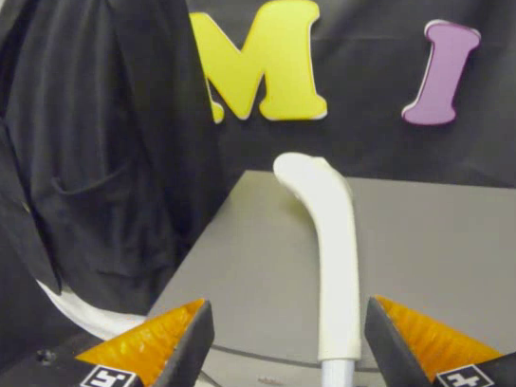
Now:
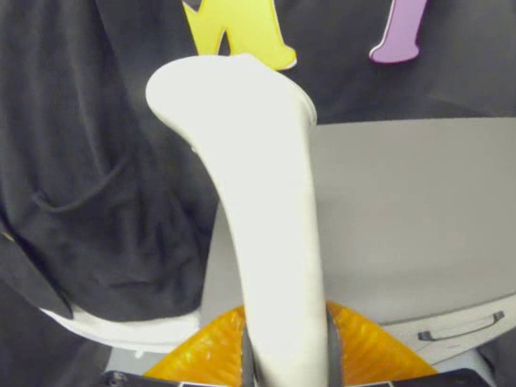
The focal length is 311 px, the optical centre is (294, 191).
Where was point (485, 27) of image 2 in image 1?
out of view
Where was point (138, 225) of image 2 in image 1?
[121, 227]
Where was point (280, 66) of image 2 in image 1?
[311, 116]
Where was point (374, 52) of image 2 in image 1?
[407, 112]
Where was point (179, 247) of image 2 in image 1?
[160, 253]
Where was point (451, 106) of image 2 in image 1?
[482, 173]
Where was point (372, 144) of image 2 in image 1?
[366, 198]
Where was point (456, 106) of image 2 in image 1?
[487, 174]
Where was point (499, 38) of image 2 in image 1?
out of view
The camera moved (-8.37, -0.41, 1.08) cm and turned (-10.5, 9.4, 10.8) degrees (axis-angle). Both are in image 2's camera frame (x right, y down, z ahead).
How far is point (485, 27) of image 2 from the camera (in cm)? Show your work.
In image 1: out of view, so can't triangulate
Depth by eye ≈ 55.5 cm
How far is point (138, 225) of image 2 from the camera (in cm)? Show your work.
In image 1: (121, 227)
Lens distortion: too large to triangulate
Depth by eye ≈ 26.3 cm
